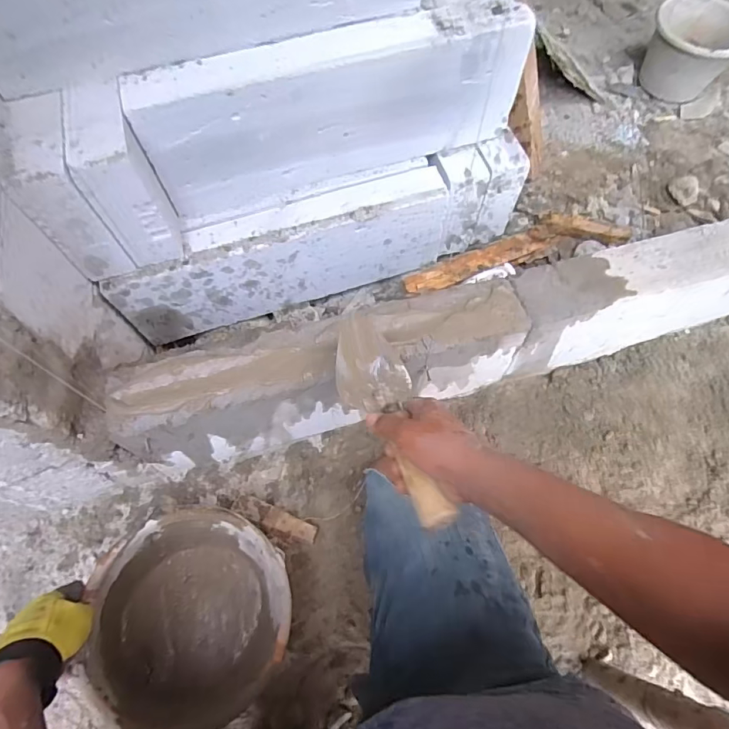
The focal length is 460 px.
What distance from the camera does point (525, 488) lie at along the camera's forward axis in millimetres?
358

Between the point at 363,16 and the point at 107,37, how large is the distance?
0.346 m

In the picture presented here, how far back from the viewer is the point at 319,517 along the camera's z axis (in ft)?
2.599

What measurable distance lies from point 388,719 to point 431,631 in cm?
13.0

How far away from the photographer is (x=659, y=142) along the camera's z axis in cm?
118.8

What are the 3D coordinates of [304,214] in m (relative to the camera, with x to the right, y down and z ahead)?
(-0.102, -0.256, 0.784)

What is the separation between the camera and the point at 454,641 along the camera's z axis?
1.593 ft

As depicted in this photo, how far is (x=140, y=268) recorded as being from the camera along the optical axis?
2.429ft

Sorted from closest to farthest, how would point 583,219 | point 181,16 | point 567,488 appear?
point 567,488
point 181,16
point 583,219

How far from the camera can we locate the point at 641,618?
30.4 cm

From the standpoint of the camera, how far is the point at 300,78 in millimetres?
641

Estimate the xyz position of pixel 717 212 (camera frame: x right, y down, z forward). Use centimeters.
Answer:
(83.3, -35.9, 108.3)

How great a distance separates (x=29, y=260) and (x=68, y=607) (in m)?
0.411

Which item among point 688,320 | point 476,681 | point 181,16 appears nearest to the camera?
point 476,681

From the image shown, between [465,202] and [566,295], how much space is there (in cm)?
28.4

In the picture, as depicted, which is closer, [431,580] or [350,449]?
[431,580]

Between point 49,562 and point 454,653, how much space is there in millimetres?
633

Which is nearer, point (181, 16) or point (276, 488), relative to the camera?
point (181, 16)

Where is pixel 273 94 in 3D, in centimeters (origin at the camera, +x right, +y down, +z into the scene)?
(-12.8, -37.8, 64.2)

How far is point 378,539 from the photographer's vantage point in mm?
634

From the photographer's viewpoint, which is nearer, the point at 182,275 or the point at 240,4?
the point at 240,4

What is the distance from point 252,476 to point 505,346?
47.8 centimetres

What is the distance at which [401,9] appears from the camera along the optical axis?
67.3 cm
